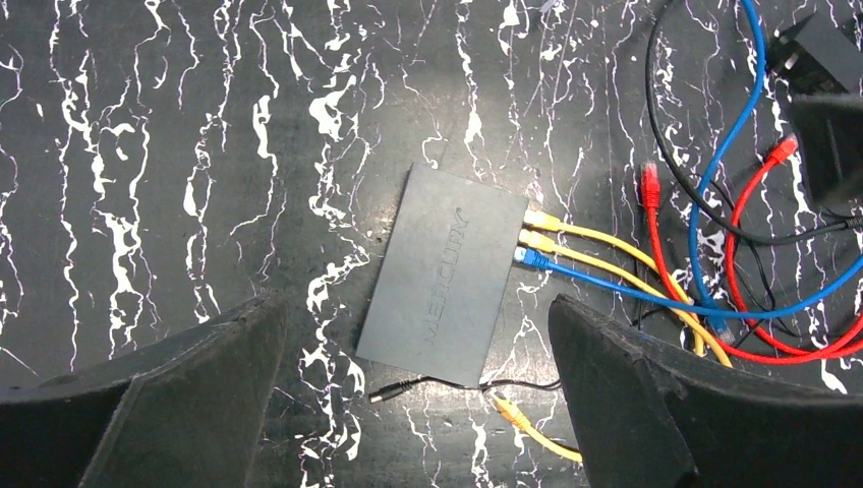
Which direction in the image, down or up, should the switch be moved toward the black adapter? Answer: Up
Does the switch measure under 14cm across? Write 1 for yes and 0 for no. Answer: 1
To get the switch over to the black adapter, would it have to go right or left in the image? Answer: Right
